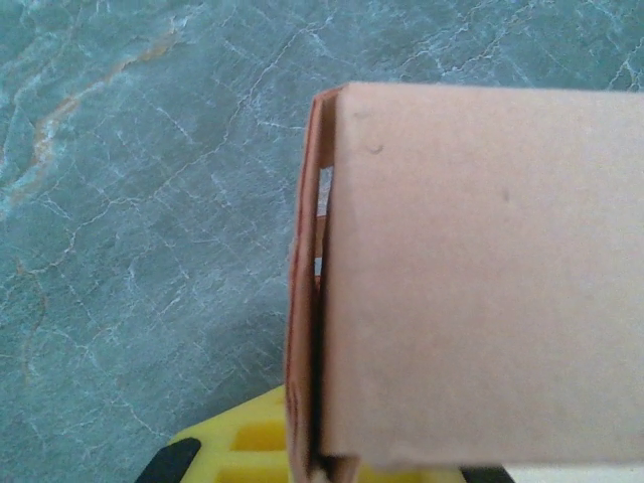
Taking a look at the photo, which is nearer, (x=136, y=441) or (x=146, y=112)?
(x=136, y=441)

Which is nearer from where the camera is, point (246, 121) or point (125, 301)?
point (125, 301)

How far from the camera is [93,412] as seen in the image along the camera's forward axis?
0.14m

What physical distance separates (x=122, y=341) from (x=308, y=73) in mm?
139

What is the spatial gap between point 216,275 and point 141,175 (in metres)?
0.05

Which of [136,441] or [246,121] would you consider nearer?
[136,441]

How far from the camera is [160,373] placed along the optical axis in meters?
0.14

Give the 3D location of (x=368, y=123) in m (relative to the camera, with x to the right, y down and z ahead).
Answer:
(0.006, -0.013, 0.044)

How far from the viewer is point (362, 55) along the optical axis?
192 mm

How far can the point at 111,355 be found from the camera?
14.2cm

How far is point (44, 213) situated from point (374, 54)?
161 mm

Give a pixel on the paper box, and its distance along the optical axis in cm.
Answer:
(483, 272), 3.9 cm

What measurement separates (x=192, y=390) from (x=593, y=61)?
0.26m

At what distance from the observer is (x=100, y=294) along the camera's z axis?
0.479 feet

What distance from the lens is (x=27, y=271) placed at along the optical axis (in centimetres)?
14.4

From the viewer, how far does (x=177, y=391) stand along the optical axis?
0.468ft

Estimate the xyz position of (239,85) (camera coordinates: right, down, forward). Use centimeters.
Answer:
(-3.5, -7.0, 17.7)

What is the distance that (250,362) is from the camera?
14.9 cm
